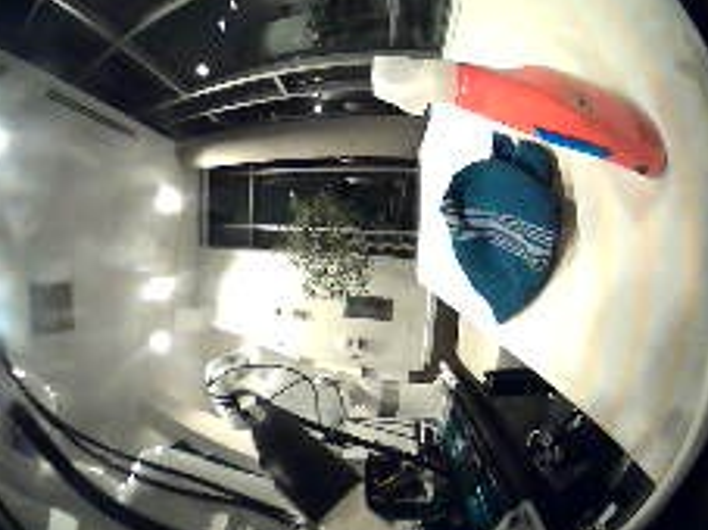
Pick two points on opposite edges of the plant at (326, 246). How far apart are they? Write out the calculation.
Physical size ≈ 90.0 cm
Opposite edges: (289, 253), (366, 240)
Size in pixels = √((366 − 289)² + (253 − 240)²) = 78 px
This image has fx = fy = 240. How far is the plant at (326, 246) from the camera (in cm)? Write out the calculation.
Depth = focal length × physical size / size in pixels = 240 × 90.0 / 78 = 276.9 cm
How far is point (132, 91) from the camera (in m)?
2.404
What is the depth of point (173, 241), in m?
3.441
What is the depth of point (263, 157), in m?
3.203
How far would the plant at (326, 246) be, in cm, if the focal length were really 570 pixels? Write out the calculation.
Depth = focal length × physical size / size in pixels = 570 × 90.0 / 78 = 657.7 cm
